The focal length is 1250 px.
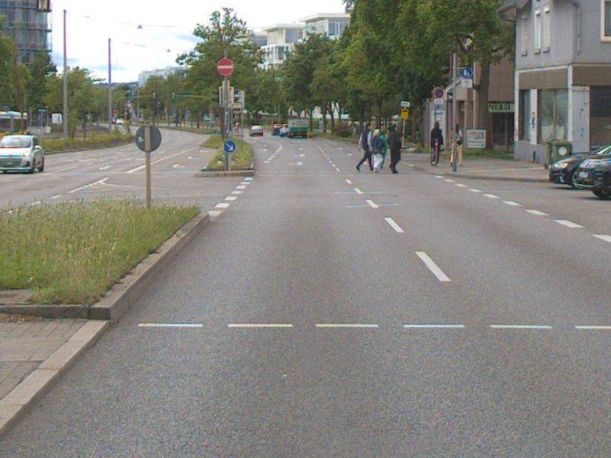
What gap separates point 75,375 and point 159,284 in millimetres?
4352

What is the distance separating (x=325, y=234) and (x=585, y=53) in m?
27.2

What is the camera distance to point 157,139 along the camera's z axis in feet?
64.6

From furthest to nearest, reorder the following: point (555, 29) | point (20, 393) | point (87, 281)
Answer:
point (555, 29), point (87, 281), point (20, 393)

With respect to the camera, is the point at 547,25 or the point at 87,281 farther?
the point at 547,25

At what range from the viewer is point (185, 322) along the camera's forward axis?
10.1 metres

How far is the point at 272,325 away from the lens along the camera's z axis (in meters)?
9.93

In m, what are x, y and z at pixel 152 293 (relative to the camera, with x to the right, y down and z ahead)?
(-1.43, 0.57, 11.72)

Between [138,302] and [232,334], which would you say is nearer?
[232,334]

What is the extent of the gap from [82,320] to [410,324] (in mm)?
2599

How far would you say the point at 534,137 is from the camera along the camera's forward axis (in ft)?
166

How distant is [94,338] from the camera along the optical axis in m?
9.03

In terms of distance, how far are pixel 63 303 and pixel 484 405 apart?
4028 mm

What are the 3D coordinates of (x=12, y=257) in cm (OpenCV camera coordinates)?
(-272, 25, 1171)

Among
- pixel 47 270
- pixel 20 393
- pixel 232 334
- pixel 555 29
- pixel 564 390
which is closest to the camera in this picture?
pixel 20 393

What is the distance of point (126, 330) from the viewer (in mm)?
9687

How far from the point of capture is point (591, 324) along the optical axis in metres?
10.2

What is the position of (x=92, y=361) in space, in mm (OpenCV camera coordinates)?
(-1407, 827, 8364)

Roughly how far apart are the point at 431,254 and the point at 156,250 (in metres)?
3.60

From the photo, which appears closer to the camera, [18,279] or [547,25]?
[18,279]

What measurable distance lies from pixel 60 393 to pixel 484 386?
252 centimetres

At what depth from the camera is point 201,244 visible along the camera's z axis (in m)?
16.4

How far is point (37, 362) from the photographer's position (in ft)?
26.8
